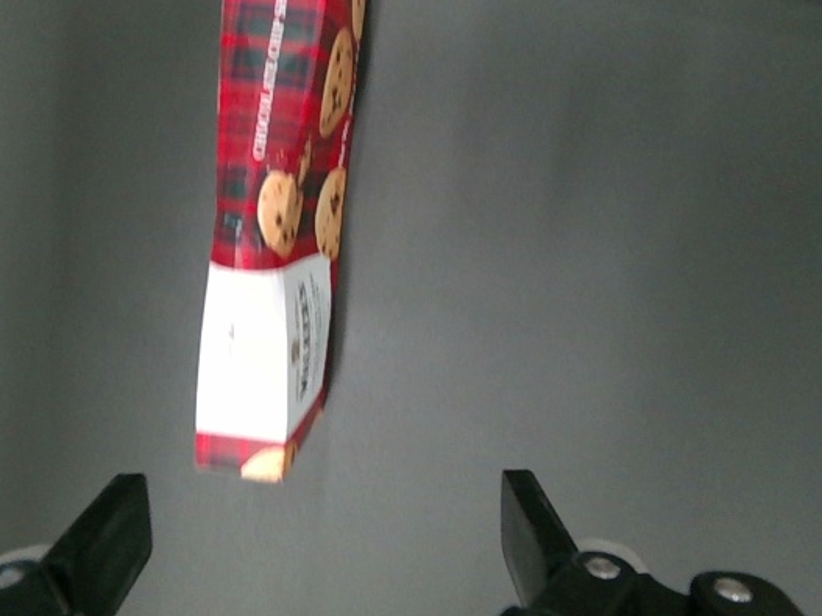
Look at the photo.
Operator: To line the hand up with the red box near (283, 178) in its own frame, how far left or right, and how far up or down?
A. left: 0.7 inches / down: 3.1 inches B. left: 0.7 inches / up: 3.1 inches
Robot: B
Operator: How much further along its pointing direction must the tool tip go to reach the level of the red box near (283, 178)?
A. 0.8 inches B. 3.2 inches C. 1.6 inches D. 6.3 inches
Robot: B
